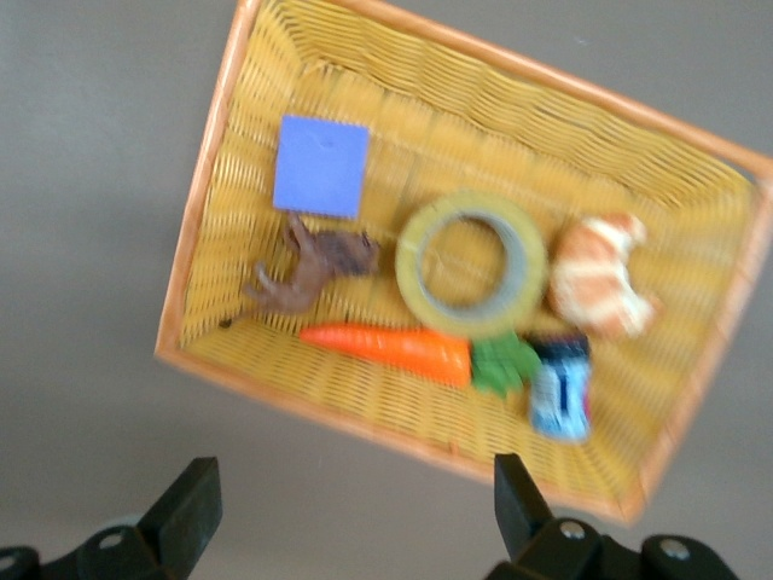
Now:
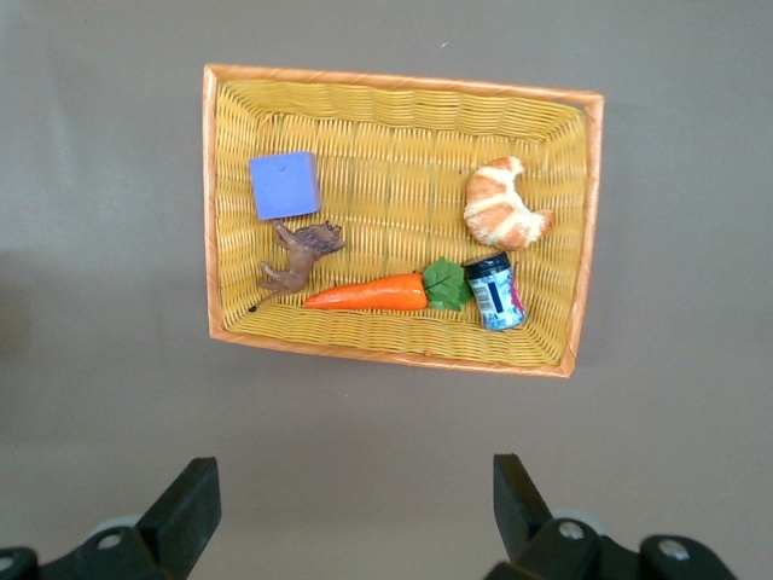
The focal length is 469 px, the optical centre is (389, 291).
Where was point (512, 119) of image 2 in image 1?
[651, 166]
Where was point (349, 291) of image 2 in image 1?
[367, 335]
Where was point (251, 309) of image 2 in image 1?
[224, 324]
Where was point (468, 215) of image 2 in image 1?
[557, 278]
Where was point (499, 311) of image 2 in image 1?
[563, 414]
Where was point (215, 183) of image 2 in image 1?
[222, 134]
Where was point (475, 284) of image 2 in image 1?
[543, 374]
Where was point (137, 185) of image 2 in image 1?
[102, 104]
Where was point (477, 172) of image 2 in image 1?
[586, 224]
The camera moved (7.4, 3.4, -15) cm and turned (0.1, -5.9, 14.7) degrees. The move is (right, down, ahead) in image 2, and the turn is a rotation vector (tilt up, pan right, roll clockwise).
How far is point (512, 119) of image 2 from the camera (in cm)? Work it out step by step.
Match in image 1: (651, 166)
Lens distortion: small
Corrected for the turn = (651, 166) rotated by (-0.1, 5.9, -14.7) degrees = (674, 86)
Parallax in x = 674 - 512 = 162 px
Pixels from centre = 674 - 389 = 285 px
Depth = (focal length * move right - pixels from centre * move ahead) / parallax = (469 * 7.4 - 285 * (-15)) / 162 = (3470.6 - (-4275)) / 162 = 7745.6 / 162 = 47.8 cm
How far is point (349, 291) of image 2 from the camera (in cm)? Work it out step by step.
Match in image 1: (367, 335)
Lens distortion: small
Corrected for the turn = (367, 335) rotated by (-0.1, 5.9, -14.7) degrees = (427, 334)
Parallax in x = 427 - 349 = 78 px
Pixels from centre = 427 - 389 = 38 px
Depth = (focal length * move right - pixels from centre * move ahead) / parallax = (469 * 7.4 - 38 * (-15)) / 78 = (3470.6 - (-570)) / 78 = 4040.6 / 78 = 51.8 cm
